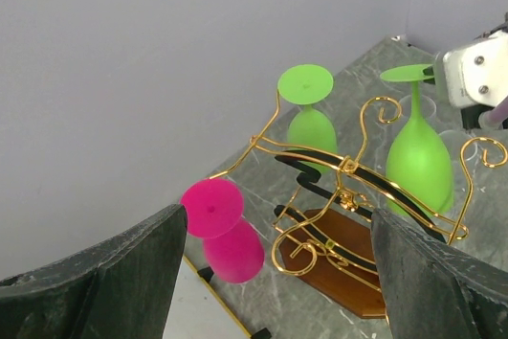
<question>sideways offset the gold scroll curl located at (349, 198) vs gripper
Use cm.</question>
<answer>Probably 8.1cm right.</answer>
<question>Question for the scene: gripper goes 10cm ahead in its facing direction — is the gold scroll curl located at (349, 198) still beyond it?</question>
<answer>Yes.</answer>
